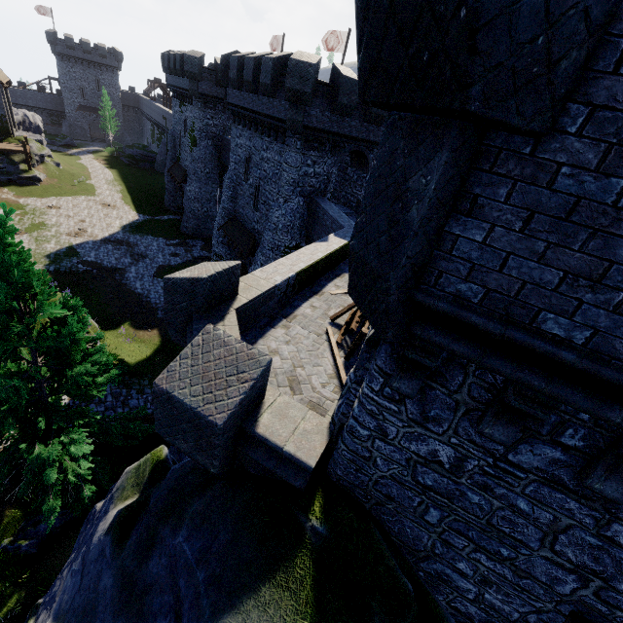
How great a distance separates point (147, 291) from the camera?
25469 mm

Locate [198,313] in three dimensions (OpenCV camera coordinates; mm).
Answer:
(-2652, 57, 7285)

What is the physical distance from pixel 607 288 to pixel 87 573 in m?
10.2

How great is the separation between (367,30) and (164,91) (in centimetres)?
7998

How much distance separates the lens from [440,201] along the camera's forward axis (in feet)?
7.30

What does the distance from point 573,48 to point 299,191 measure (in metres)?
19.5

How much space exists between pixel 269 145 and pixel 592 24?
21.3 m

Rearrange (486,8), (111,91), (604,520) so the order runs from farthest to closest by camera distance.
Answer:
(111,91)
(604,520)
(486,8)

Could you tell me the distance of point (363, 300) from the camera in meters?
3.17

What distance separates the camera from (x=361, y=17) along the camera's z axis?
7.52 ft

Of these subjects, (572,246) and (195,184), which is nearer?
(572,246)

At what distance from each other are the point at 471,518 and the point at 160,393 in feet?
15.3

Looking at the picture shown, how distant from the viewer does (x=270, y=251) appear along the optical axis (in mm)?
21250

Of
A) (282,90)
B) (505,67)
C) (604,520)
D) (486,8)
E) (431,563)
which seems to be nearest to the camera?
(486,8)

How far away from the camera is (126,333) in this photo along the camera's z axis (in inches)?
818

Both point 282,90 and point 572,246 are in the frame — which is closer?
point 572,246

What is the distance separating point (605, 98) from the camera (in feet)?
5.72

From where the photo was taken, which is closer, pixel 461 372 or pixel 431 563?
pixel 461 372

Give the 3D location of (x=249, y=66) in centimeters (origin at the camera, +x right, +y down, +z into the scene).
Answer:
(-376, -1488, 1894)

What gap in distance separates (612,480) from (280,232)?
19.5 metres

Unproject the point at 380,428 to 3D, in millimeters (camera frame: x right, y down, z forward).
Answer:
(900, 1539, 4086)

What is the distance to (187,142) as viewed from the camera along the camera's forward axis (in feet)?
114

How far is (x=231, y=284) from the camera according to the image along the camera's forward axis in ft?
25.7
